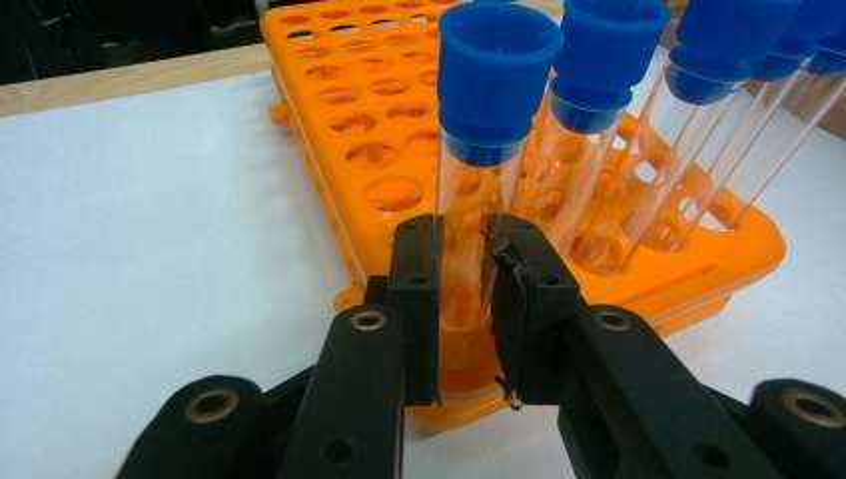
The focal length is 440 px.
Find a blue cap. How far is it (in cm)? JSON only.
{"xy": [501, 36], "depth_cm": 6.7}
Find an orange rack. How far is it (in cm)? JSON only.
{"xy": [354, 48], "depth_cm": 21.5}
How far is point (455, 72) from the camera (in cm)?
6.2
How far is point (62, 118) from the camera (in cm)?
25.5
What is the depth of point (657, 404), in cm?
5.4
